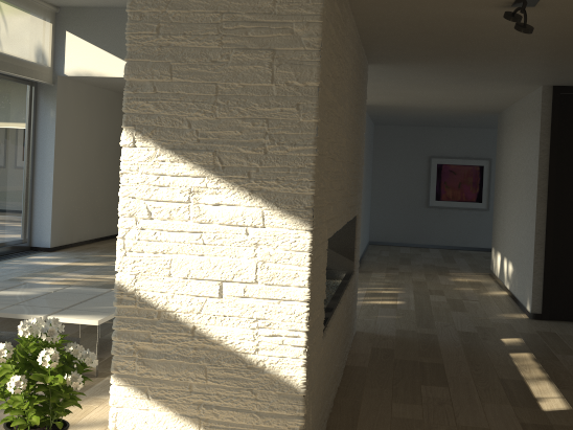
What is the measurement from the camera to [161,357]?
3264 mm

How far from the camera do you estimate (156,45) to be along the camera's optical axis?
10.6 feet

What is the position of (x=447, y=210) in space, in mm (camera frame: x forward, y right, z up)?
(15209, 2555, 75)

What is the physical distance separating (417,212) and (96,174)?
535 cm

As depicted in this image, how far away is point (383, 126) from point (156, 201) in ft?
40.3

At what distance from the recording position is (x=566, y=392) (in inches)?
210

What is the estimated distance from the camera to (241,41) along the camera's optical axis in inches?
125

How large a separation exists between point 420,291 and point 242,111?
6.59 m

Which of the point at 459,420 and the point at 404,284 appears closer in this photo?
the point at 459,420

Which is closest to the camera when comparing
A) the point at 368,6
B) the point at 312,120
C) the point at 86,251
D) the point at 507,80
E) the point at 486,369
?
the point at 312,120

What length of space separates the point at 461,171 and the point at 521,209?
6.24m

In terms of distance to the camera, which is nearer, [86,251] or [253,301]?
[253,301]

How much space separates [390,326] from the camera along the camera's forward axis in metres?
7.20

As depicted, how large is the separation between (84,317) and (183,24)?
2284 mm

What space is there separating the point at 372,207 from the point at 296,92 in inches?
483

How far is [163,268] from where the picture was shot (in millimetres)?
3247

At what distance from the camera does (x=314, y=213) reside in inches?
125

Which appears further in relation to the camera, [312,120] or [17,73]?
[17,73]

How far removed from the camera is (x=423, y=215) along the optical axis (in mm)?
15256

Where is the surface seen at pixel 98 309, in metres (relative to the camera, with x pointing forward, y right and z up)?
(5.30, -1.08, -0.54)

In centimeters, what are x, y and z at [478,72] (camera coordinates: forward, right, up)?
(713, 144, 108)

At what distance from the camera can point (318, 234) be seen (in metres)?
3.33

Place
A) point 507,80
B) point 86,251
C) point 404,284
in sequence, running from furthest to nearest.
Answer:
point 86,251 > point 404,284 > point 507,80
